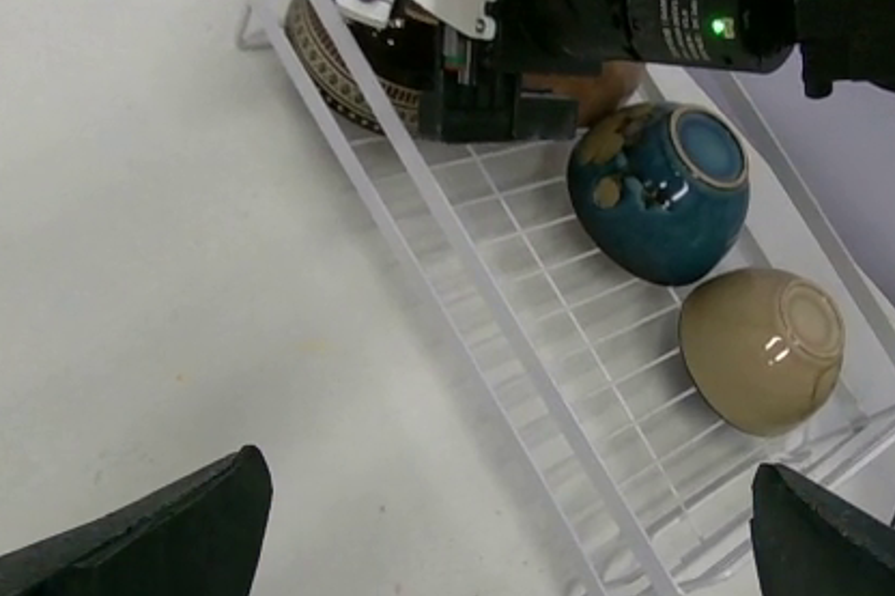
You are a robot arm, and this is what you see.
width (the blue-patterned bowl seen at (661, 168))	10.8 cm.
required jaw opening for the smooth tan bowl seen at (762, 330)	9.9 cm.
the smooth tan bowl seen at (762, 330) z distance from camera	49.7 cm.
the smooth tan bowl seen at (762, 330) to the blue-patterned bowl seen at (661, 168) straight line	11.2 cm.
